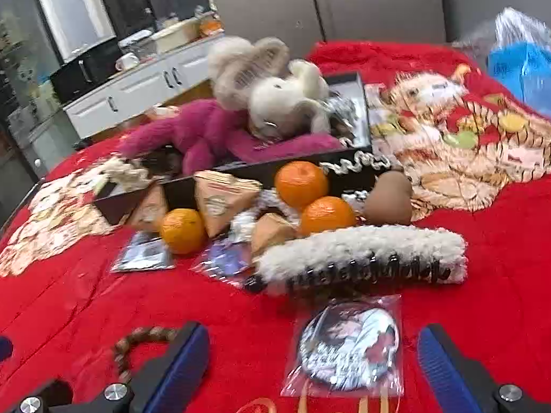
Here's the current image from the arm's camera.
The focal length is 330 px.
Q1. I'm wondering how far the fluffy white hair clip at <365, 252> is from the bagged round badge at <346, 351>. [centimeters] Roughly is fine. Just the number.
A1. 6

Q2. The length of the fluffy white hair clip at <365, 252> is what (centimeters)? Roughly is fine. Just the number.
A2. 12

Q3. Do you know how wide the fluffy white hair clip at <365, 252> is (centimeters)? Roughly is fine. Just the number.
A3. 3

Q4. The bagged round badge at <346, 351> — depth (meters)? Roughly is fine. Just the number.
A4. 0.17

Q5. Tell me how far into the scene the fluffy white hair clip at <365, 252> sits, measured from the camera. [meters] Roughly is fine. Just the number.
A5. 0.18

